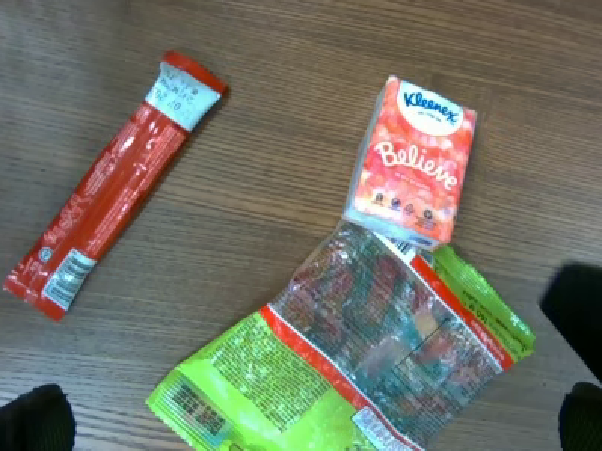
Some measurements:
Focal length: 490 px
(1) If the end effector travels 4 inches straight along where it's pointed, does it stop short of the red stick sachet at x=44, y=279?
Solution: yes
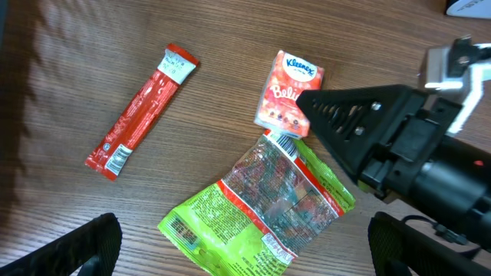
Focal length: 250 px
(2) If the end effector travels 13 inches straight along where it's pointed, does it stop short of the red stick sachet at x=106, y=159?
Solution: no
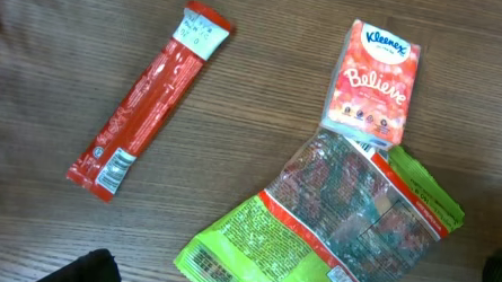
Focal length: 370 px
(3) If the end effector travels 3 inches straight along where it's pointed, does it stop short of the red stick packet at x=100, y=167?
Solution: yes
